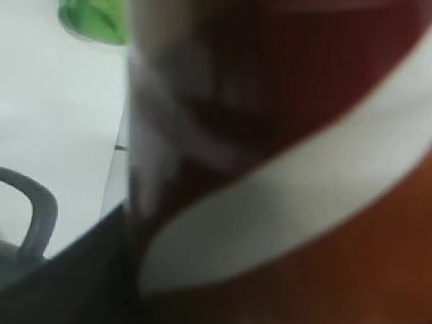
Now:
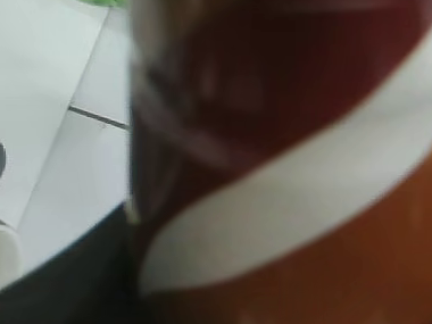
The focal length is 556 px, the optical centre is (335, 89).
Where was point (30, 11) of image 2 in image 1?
[61, 62]
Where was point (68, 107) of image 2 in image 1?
[115, 147]
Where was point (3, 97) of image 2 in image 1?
[50, 147]
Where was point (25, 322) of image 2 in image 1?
on the gripper
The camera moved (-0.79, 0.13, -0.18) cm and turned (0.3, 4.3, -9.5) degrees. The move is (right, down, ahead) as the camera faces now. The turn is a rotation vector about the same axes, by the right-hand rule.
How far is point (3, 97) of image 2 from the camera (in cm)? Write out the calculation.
Match in image 1: (50, 147)
Lens distortion: too large to triangulate
Estimated depth ≈ 32.5 cm
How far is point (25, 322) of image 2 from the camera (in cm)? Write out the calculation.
Match in image 1: it moves with the camera, so can't triangulate
Estimated depth ≈ 6.7 cm
